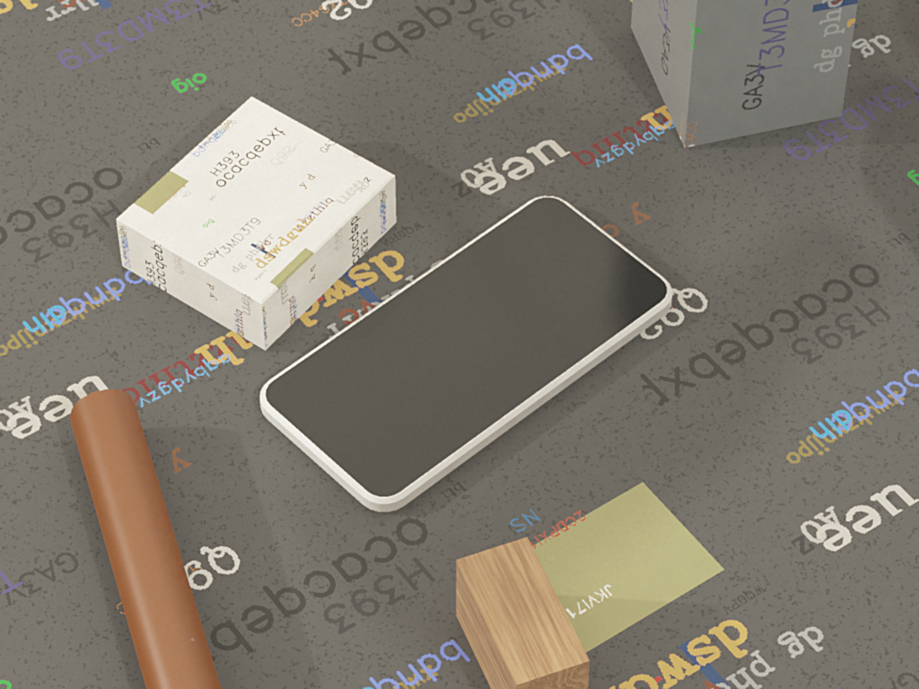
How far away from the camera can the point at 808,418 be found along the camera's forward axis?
112.7 cm

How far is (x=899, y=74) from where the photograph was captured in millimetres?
1245

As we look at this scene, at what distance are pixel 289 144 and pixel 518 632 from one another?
0.830 ft

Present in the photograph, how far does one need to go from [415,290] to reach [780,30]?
0.590 feet

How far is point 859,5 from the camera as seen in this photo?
127.2 cm

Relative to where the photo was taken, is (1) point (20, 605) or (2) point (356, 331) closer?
(1) point (20, 605)

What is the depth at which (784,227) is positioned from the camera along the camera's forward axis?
1.190 meters

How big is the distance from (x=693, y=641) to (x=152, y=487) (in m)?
0.204

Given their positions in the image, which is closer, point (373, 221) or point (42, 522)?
point (42, 522)

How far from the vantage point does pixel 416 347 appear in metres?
1.139

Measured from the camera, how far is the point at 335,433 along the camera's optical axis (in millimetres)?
1112

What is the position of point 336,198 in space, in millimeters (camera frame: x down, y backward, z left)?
(-57, -1160, 48)

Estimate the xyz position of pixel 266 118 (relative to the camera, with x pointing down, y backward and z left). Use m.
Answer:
(-0.091, -1.188, 0.077)

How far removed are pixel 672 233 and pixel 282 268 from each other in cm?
16.2

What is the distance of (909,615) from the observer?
3.508ft

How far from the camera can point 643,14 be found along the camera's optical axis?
4.057 feet

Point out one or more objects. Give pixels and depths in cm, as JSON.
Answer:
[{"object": "box", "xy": [258, 222], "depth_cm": 115.2}]
